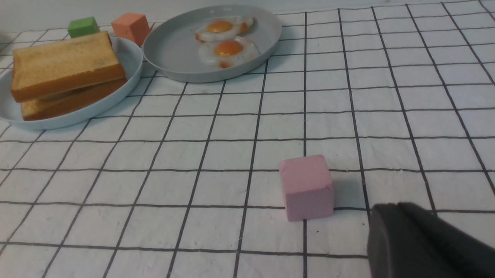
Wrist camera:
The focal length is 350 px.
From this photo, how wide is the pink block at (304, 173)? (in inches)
1.4 in.

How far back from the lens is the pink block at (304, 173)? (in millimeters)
256 mm.

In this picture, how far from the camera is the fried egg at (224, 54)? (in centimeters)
45.4 cm.

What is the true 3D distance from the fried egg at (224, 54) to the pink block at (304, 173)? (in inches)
10.0 in.

